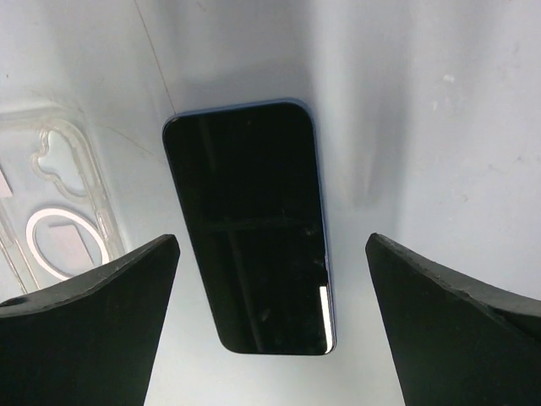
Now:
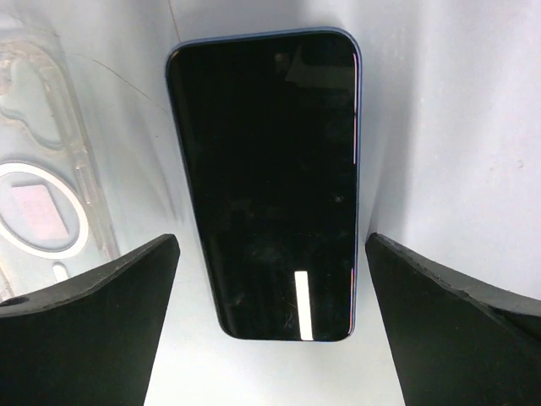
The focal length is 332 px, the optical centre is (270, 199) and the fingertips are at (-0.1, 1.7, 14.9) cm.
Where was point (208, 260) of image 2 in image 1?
[206, 284]
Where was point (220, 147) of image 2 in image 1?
[209, 193]
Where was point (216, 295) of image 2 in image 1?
[215, 313]
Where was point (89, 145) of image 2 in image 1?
[107, 193]
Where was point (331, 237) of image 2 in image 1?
[307, 264]
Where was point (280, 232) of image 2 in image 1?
[265, 260]
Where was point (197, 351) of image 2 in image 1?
[203, 364]
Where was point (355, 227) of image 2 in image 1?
[325, 254]
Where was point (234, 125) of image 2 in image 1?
[219, 176]
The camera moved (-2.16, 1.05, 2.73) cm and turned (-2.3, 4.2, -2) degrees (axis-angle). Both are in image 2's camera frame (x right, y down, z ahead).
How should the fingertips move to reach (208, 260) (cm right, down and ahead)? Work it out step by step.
Same point in image 1: (206, 284)
Lens distortion: small
Without the rotation = (206, 284) rotated by (2.3, -4.2, 2) degrees = (178, 269)
Disparity in x = 178 - 208 = -30 px
Pixels from centre = 178 - 270 = -92 px
Depth = (focal length * move right - pixels from centre * move ahead) / disparity = (332 * (-2.16) - (-92) * 2.73) / (-30) = (-717.12 - (-251.16)) / (-30) = -465.96 / (-30) = 15.5 cm
Right of the camera = (x - centre x) * depth / focal length = (208 - 270) * 15.5 / 332 = -2.9 cm
Down from the camera = (y - centre y) * depth / focal length = (260 - 199) * 15.5 / 332 = 2.8 cm
Offset = (right, down, depth) - fingertips = (-2.9, 2.8, 15.5) - (-0.1, 1.7, 14.9) = (-2.8, 1.1, 0.6) cm
Would the fingertips close on that exact spot? maybe
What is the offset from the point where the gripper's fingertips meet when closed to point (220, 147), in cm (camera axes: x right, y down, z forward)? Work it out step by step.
Same point in image 1: (209, 193)
Lens distortion: small
Without the rotation = (209, 193) rotated by (2.3, -4.2, 2) degrees = (184, 177)
Disparity in x = 184 - 220 = -36 px
Pixels from centre = 184 - 270 = -86 px
Depth = (focal length * move right - pixels from centre * move ahead) / disparity = (332 * (-2.16) - (-86) * 2.73) / (-36) = (-717.12 - (-234.78)) / (-36) = -482.34 / (-36) = 13.4 cm
Right of the camera = (x - centre x) * depth / focal length = (220 - 270) * 13.4 / 332 = -2.0 cm
Down from the camera = (y - centre y) * depth / focal length = (147 - 199) * 13.4 / 332 = -2.1 cm
Offset = (right, down, depth) - fingertips = (-2.0, -2.1, 13.4) - (-0.1, 1.7, 14.9) = (-1.9, -3.8, -1.5) cm
Would the fingertips close on that exact spot? no
